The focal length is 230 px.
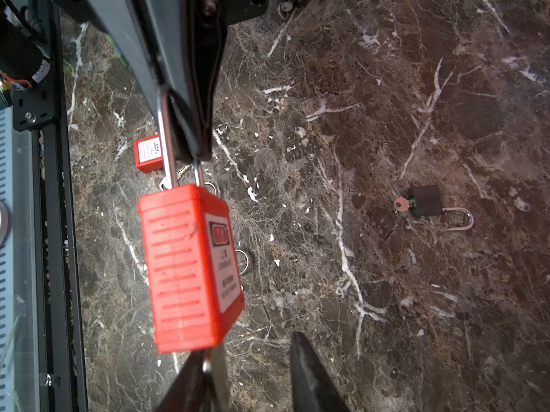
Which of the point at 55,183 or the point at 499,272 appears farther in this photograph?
the point at 55,183

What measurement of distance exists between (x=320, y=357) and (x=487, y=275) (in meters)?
0.20

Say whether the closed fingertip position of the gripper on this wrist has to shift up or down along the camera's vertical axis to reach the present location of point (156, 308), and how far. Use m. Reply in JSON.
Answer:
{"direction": "up", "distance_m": 0.023}

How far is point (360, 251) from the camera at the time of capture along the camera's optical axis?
0.28 metres

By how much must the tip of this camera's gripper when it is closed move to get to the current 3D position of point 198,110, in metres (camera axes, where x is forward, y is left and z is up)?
(0.002, 0.021, 0.090)

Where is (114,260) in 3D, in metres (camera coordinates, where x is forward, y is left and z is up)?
(0.281, 0.210, -0.067)

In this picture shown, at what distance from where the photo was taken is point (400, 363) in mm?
255

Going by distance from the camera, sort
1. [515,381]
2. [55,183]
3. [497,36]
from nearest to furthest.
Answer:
1. [515,381]
2. [55,183]
3. [497,36]

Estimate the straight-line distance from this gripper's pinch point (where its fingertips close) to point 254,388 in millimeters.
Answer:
206

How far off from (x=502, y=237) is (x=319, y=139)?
22.4 cm

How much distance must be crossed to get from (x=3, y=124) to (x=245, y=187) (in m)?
0.41

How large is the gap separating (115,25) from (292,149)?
0.25 metres

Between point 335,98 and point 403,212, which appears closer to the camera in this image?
point 403,212

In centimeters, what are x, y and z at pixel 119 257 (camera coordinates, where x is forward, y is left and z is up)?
(28.2, 20.4, -6.3)

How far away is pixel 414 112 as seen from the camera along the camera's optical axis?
0.32 m

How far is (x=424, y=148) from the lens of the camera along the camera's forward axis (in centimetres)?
30.9

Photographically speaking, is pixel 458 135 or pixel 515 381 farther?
pixel 458 135

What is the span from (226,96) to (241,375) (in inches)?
13.17

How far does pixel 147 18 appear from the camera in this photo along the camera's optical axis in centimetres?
8.2

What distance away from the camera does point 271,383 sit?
25.0 centimetres

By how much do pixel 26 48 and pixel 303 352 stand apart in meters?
0.51

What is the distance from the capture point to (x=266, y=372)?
25.2 cm

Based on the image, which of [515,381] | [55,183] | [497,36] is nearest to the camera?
[515,381]

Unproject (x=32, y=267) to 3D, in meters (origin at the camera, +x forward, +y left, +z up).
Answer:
(0.275, 0.325, -0.077)

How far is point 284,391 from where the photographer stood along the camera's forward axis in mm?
248

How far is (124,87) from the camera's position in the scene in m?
0.34

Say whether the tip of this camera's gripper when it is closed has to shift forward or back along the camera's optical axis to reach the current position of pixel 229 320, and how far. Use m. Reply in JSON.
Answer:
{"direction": "back", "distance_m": 0.017}
